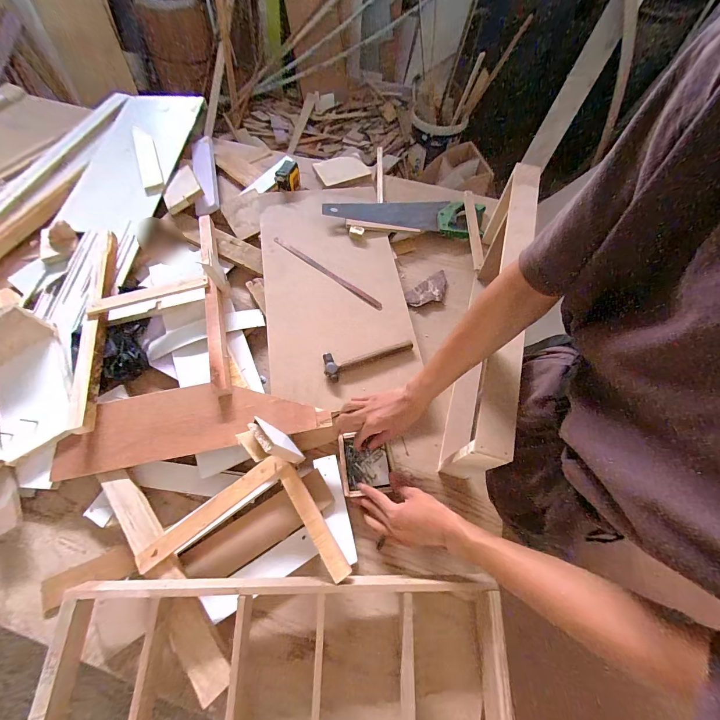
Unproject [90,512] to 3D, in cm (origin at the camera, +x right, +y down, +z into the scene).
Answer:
(-46.3, 26.1, 55.7)

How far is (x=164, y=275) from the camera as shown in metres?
0.738

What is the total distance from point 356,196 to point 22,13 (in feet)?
6.946

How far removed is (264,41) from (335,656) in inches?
106.15

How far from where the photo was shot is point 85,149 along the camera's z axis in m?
0.902

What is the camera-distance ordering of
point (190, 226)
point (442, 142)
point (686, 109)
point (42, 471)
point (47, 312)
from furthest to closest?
point (442, 142), point (190, 226), point (47, 312), point (42, 471), point (686, 109)

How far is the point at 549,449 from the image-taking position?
0.414m

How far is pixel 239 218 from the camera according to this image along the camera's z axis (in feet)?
2.713

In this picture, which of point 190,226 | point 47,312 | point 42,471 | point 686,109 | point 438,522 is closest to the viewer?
point 686,109

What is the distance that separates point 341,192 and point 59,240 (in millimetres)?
685

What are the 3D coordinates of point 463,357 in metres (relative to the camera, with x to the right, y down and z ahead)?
(0.149, -0.004, 0.465)

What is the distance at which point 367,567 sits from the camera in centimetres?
53.4

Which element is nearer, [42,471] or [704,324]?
[704,324]

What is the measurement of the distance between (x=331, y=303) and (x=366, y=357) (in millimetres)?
161

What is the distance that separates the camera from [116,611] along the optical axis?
1.648 ft

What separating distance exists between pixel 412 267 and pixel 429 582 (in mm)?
664

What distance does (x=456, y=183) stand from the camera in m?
1.792

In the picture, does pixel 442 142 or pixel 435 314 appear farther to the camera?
pixel 442 142

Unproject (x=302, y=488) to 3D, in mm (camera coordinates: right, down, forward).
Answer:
(-94, 212, 533)

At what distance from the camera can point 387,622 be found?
0.520 meters

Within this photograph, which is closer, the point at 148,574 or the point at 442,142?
the point at 148,574

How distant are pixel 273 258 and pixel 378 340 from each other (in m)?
0.318

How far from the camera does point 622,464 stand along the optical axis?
10.79 inches
